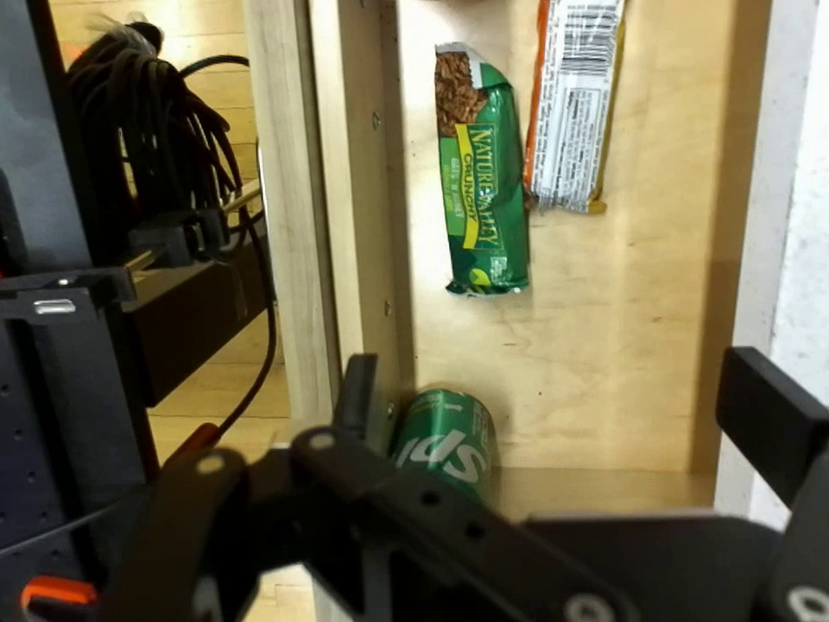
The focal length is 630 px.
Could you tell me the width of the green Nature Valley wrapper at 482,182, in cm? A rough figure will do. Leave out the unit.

4

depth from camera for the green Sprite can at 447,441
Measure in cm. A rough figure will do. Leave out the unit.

34

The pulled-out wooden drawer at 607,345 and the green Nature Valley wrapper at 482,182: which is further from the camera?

pulled-out wooden drawer

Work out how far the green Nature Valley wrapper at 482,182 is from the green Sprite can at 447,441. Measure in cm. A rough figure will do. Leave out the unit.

14

